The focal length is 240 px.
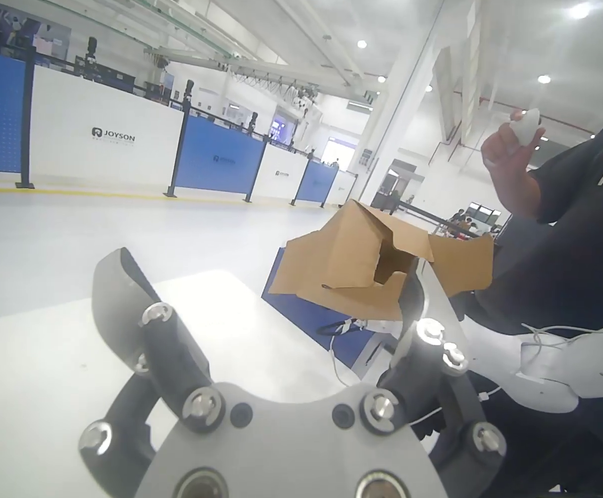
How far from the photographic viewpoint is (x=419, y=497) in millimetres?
46

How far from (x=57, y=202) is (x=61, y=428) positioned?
2712mm

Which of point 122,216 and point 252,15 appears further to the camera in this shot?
point 252,15

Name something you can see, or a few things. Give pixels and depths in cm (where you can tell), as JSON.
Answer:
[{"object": "dark shirt", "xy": [558, 245]}, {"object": "carton", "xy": [353, 266], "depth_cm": 19.1}]

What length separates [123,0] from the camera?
412.5cm

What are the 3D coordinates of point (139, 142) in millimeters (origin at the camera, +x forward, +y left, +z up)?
(2643, 1870, 1227)

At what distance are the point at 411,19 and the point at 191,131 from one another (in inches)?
209.43

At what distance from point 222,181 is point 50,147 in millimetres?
2045

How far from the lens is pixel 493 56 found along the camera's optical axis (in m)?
5.329

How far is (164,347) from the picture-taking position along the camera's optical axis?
0.237ft

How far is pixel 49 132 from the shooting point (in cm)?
202.0

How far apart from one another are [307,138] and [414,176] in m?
3.503

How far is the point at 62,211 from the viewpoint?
1.986 meters

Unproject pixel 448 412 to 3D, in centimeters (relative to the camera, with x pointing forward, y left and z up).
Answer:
(7.7, -4.9, -5.4)

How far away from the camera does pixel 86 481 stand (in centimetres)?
27.0

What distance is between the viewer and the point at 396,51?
555.5 cm

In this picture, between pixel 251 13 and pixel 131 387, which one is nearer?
pixel 131 387

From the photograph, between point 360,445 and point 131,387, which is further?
point 131,387
